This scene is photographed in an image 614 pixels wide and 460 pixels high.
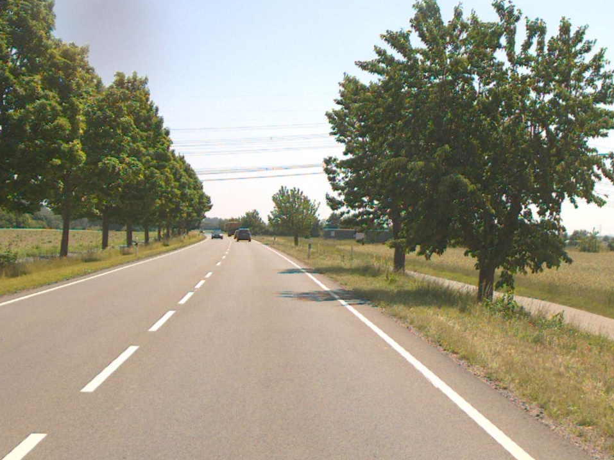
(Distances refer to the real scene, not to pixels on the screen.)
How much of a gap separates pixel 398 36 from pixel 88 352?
1557 cm

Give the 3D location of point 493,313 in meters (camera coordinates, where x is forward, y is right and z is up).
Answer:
(20.15, 3.62, -1.55)

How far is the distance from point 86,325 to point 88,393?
6.78 m

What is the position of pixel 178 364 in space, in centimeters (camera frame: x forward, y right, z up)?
(1182, -147, -146)

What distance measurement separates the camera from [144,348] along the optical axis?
43.7 ft

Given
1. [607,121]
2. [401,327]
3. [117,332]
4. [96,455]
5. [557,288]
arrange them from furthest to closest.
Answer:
[557,288] > [607,121] > [401,327] > [117,332] > [96,455]

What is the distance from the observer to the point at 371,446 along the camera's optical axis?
739 centimetres

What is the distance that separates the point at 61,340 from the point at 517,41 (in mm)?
16352

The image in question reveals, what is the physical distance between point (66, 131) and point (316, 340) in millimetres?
20779

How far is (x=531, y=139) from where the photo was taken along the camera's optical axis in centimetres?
2615

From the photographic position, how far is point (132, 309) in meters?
19.6

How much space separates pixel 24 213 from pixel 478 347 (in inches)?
1004

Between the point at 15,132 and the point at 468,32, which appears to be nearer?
the point at 468,32

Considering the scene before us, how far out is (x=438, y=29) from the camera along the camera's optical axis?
2772cm

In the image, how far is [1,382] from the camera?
1020 centimetres

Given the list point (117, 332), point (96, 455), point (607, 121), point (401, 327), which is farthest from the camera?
point (607, 121)

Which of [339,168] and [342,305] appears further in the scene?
[339,168]

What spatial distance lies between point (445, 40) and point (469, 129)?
2910mm

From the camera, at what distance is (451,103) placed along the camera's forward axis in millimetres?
25716

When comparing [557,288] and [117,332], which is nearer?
[117,332]

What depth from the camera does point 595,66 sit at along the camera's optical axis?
89.9ft

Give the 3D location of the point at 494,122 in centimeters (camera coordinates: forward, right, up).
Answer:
(2630, 475, 261)

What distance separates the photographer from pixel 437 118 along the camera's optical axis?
25.7 metres
